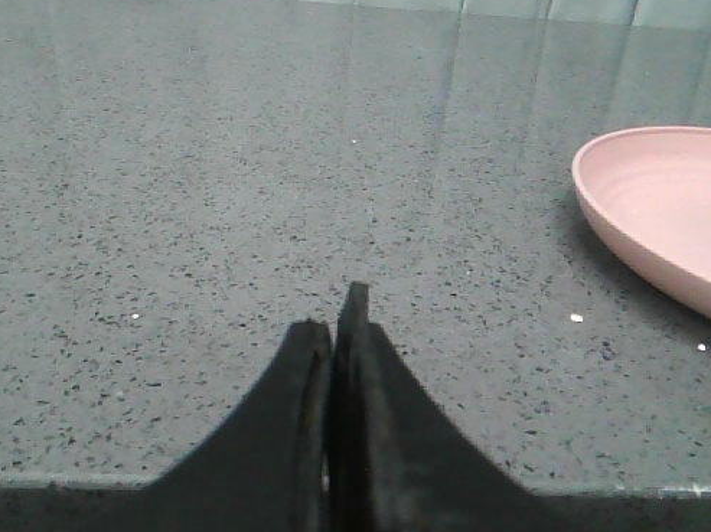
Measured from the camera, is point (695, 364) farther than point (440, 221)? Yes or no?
no
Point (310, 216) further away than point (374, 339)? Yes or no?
yes
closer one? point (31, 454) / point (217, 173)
point (31, 454)
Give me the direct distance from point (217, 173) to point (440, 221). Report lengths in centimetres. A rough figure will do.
11 cm
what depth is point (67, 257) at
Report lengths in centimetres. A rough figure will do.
27 cm
